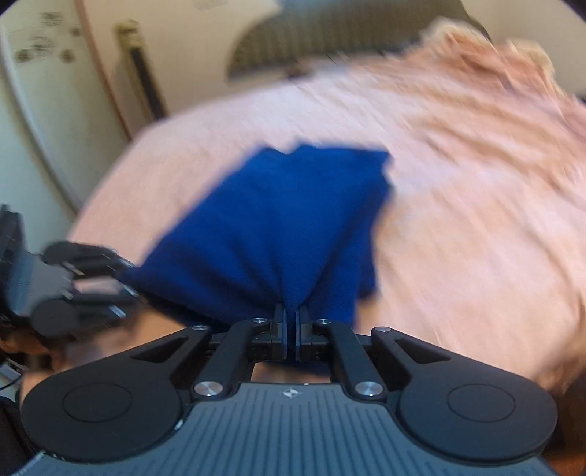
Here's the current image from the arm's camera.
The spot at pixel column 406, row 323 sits 18.3 cm from the camera.
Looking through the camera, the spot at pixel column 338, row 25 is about 122.5 cm away.
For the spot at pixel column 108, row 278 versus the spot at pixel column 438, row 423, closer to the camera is the spot at pixel column 438, row 423.
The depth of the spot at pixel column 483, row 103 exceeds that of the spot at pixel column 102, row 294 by 23.8 cm.
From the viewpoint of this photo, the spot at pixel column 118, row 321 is 19.0 cm away.
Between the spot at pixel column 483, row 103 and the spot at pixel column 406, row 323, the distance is 56.3 cm.
